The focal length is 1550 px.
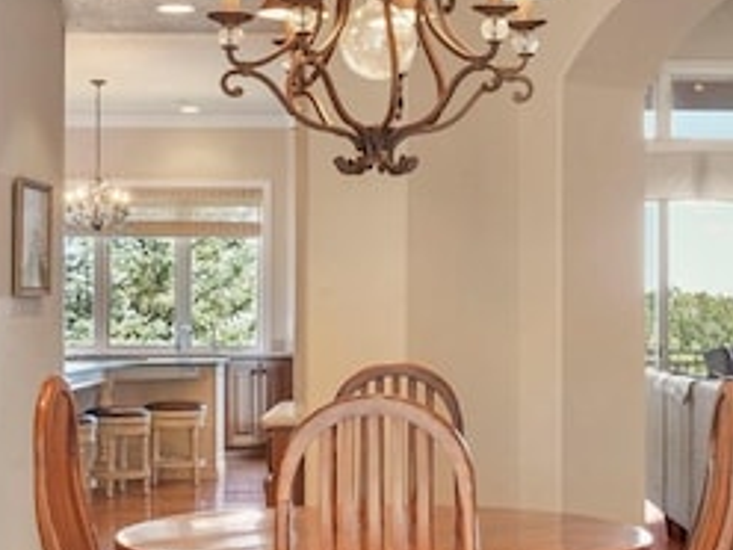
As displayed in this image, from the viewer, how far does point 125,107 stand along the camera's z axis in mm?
12203

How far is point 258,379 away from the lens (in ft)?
40.2

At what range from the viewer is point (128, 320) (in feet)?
41.5

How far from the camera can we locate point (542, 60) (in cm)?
537

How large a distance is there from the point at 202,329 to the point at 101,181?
1438 mm

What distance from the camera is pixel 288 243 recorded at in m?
12.4

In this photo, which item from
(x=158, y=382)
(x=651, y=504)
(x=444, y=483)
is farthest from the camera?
(x=158, y=382)

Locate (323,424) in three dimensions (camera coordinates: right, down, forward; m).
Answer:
(-0.08, 0.27, 2.80)

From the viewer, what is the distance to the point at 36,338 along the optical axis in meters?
5.73

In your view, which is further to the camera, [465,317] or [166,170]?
[166,170]

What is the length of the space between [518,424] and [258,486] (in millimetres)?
5209

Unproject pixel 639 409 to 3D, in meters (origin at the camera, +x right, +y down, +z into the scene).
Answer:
(0.99, 0.49, 5.57)

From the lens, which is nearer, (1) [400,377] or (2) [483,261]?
(1) [400,377]

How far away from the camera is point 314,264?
5.15 m

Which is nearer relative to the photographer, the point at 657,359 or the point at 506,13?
the point at 506,13

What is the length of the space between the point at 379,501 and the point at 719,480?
88cm

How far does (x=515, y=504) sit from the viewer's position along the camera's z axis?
5318mm

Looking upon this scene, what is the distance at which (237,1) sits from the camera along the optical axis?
3487 millimetres

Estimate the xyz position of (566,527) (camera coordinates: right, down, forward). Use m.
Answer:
(0.47, 0.60, 3.67)

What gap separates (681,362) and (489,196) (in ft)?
16.5

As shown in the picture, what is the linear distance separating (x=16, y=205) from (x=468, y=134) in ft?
5.17

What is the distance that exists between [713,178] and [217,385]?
4177mm

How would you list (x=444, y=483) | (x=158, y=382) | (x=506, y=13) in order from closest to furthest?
(x=506, y=13) → (x=444, y=483) → (x=158, y=382)
